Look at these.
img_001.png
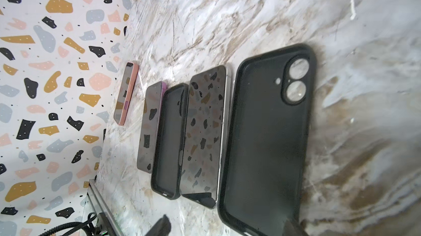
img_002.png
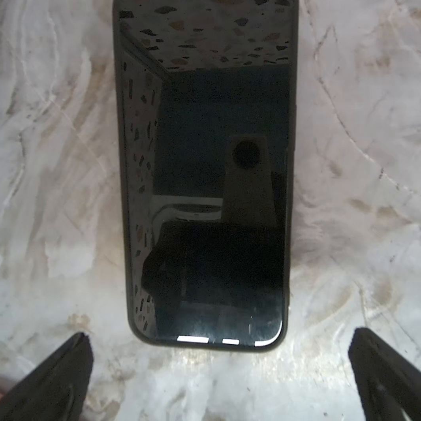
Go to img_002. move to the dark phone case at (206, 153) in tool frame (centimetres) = left by 0.4, up by 5.1, forward by 5.2
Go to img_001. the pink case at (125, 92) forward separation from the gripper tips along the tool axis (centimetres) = 35.0
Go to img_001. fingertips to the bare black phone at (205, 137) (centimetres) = 11.4
